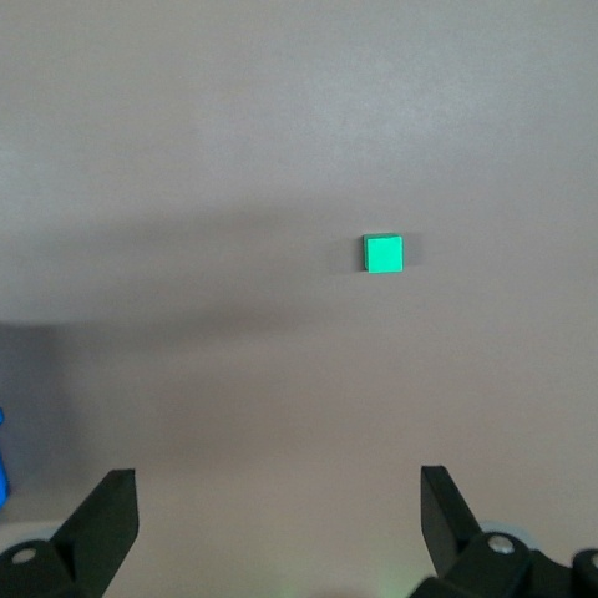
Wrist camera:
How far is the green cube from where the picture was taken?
~0.496 meters

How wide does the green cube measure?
~0.040 meters

